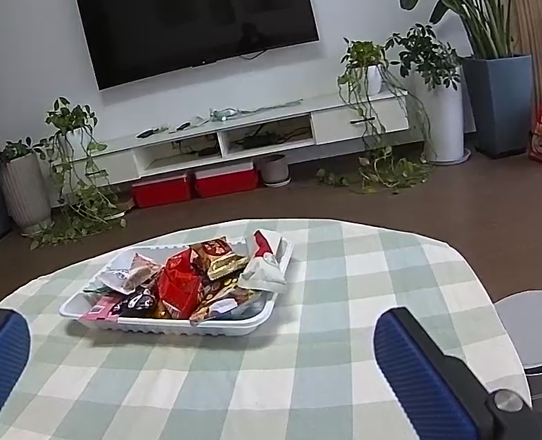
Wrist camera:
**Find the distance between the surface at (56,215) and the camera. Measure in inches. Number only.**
98.9

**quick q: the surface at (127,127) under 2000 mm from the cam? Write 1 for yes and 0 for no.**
0

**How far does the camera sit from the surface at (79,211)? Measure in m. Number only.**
2.340

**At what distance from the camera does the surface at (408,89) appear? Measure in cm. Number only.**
216.9

